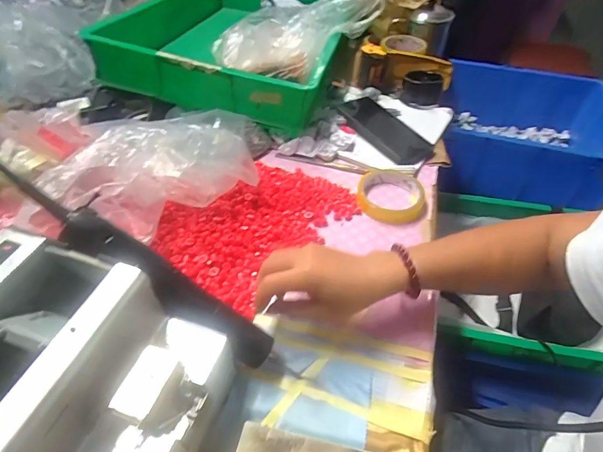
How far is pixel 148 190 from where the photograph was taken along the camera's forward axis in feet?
1.407

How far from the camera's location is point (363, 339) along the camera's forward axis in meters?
0.375

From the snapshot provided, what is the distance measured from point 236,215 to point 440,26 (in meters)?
0.723

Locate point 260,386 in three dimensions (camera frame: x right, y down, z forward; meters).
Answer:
(-0.038, 0.147, 0.342)

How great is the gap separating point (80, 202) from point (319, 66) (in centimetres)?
50.5

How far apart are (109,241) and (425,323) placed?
31.9cm

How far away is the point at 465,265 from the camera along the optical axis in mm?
360

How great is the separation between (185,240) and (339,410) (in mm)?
249

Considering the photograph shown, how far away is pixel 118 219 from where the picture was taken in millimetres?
404

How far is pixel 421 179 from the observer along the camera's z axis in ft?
1.808

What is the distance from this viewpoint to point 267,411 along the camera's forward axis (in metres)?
0.332

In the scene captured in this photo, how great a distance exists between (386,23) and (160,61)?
603 millimetres

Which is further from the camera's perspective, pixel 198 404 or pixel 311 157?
pixel 311 157

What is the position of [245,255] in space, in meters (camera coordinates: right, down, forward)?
(-0.065, 0.035, 0.441)

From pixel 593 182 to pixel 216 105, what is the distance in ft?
3.330

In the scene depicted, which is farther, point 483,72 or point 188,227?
point 483,72

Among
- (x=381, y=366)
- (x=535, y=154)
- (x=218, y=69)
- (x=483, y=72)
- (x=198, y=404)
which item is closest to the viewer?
(x=198, y=404)

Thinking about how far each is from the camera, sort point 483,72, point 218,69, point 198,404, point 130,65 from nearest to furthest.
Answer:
1. point 198,404
2. point 218,69
3. point 130,65
4. point 483,72

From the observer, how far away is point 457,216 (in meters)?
0.920

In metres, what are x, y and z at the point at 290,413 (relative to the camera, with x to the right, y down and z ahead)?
(-0.010, 0.165, 0.331)

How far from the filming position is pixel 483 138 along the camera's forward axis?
3.125 feet

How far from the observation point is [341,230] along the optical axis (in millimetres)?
488

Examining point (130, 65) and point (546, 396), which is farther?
point (546, 396)
